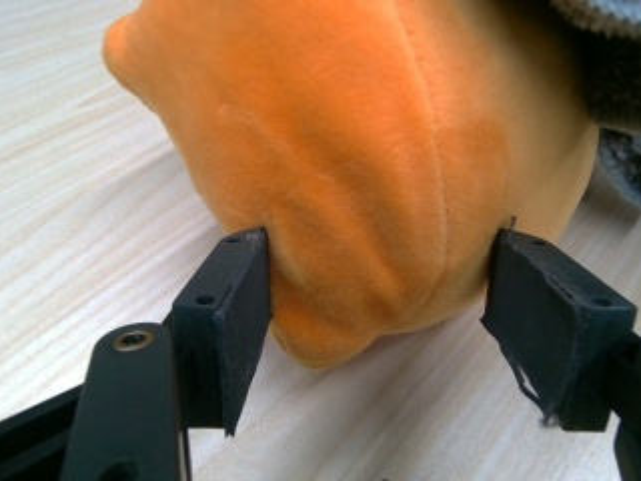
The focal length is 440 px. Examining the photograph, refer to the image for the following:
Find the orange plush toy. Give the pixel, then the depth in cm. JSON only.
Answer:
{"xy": [359, 169], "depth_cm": 9.6}

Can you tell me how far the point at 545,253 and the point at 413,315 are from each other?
0.037 metres

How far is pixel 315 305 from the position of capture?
9.9cm

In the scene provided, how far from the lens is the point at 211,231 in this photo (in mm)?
171

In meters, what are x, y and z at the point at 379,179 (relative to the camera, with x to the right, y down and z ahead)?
(0.013, -0.013, 0.094)

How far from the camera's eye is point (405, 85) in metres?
0.090

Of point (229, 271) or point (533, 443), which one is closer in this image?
point (229, 271)

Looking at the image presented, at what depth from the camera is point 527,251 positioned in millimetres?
83

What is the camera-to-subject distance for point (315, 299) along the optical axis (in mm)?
101

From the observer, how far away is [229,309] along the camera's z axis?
2.74 inches

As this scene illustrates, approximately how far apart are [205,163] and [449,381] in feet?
0.313

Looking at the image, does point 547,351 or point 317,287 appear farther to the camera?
point 317,287

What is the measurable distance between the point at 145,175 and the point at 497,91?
0.491ft

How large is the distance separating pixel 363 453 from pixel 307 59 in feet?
0.339

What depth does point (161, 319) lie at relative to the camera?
0.148 meters

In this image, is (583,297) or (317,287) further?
(317,287)

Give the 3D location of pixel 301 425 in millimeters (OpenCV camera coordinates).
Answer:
(-5, 54, 126)

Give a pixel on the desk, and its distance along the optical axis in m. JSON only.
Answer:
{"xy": [41, 201], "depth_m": 0.184}

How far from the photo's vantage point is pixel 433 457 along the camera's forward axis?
119mm
